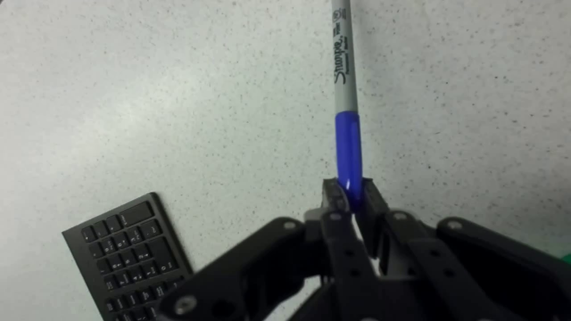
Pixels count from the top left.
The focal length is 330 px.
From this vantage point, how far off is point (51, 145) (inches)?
14.2 inches.
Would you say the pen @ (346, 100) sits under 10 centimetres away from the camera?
No.
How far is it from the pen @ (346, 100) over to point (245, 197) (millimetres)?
138 millimetres.
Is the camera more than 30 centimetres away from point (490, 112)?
No.
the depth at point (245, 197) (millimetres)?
276 millimetres.
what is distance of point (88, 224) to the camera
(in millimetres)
338 millimetres.
